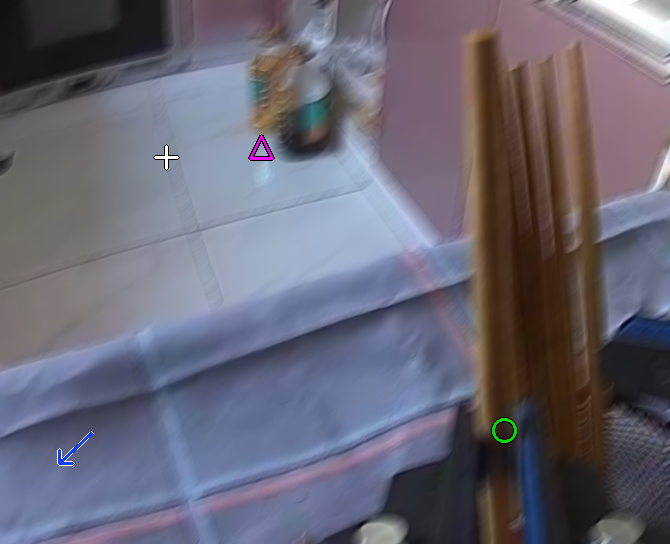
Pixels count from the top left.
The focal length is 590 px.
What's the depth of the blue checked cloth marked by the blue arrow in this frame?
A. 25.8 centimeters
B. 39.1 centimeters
A
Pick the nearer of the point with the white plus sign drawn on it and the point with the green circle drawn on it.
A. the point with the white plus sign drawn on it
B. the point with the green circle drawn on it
B
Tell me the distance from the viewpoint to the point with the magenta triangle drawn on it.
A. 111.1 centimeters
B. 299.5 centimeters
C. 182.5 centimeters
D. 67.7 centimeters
C
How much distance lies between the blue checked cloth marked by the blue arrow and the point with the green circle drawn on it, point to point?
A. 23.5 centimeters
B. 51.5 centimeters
A
